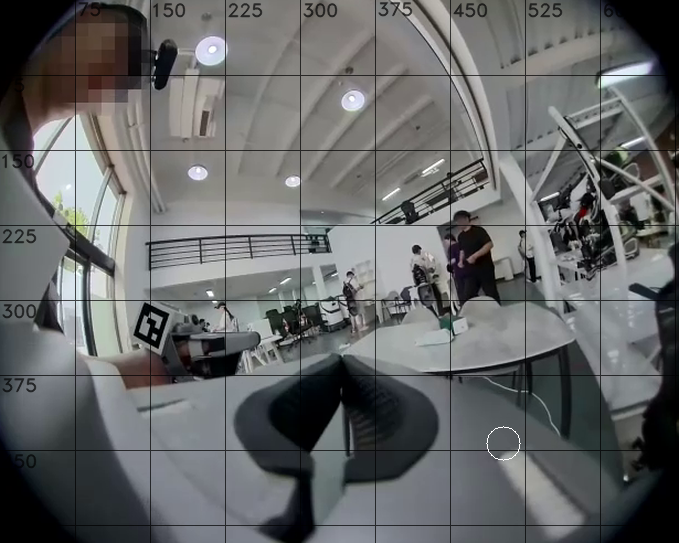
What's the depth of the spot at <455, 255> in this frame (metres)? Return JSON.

{"value_m": 2.94}

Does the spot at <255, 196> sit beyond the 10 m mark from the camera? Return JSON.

{"value": false}

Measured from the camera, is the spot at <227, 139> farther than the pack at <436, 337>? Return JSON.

{"value": true}

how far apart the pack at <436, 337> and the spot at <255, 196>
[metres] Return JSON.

{"value_m": 7.14}

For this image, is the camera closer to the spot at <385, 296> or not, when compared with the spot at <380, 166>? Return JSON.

{"value": true}

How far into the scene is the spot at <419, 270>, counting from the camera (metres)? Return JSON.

{"value_m": 3.31}

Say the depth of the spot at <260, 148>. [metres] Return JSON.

{"value_m": 4.71}

